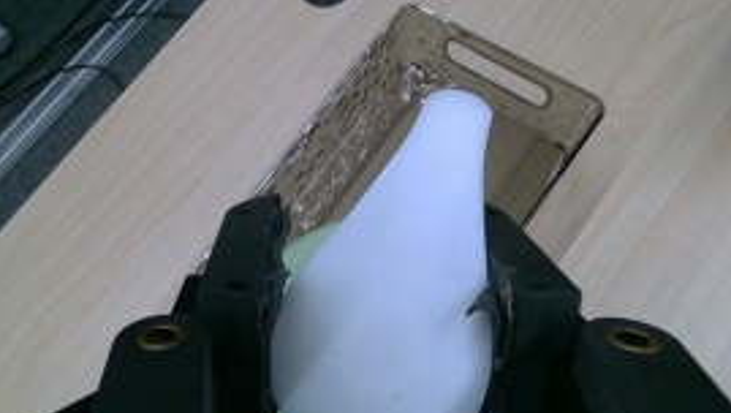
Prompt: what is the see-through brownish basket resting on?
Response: it's resting on a light wood-look tabletop.

Prompt: In terms of distance from the camera, by what margin does the bin seen at column 533, row 120 exceed the spot at column 139, row 387? Roughly is fine. Use a full sentence.
Response: From the viewpoint, the bin seen at column 533, row 120 is farther than the spot at column 139, row 387 by approximately 40 cm.

Prompt: As seen in the photo, which lies farther from the camera: the spot at column 531, row 164 or the spot at column 493, row 235? Use a full sentence.
Response: Looking at the spot at column 531, row 164 and the spot at column 493, row 235, the one further back is the spot at column 531, row 164.

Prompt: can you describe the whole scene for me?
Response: a black gripper is holding a smooth white object with a rounded, narrower end, and behind it is a see-through brownish basket on a light wood-look table. part of something pale green peeks out behind the white object. in the top left corner, past the table edge, there are dark cables and a metal strip.

Prompt: Is the camera more than 20 cm away from the spot at column 495, row 354?
Response: No

Prompt: How long would a straight line from the spot at column 139, row 387 to the bin seen at column 533, row 120 be? Roughly is fine. Use a full sentence.
Response: The distance separating the spot at column 139, row 387 and the bin seen at column 533, row 120 is roughly 43 cm.

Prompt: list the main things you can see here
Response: black gripper fingers, smooth white object, brownish see-through basket, something pale green, wooden table, cables

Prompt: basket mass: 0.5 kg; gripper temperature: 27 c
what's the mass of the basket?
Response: the basket's mass is 0.5 kg.

